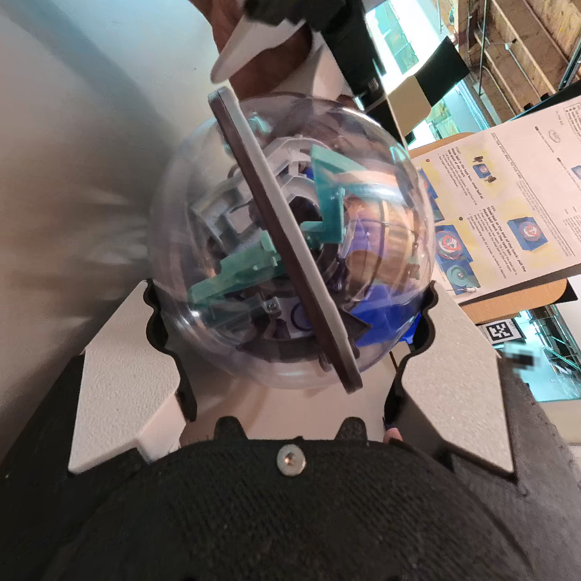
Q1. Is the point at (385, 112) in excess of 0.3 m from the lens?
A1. no

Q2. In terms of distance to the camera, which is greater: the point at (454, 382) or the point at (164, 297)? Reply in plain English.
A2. Of the point at (454, 382) and the point at (164, 297), the more remote from the camera is the point at (164, 297).

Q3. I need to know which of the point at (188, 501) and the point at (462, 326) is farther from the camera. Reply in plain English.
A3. For the point at (188, 501) versus the point at (462, 326), the deeper object is the point at (462, 326).

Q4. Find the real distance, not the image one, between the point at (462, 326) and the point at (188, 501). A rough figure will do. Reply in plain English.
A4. The distance of the point at (462, 326) from the point at (188, 501) is about 0.10 m.

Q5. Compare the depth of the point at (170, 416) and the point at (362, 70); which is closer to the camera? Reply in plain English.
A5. Of the point at (170, 416) and the point at (362, 70), the camera is closer to the point at (170, 416).

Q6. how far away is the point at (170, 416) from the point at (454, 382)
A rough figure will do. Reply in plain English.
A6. The point at (454, 382) and the point at (170, 416) are 0.08 m apart.

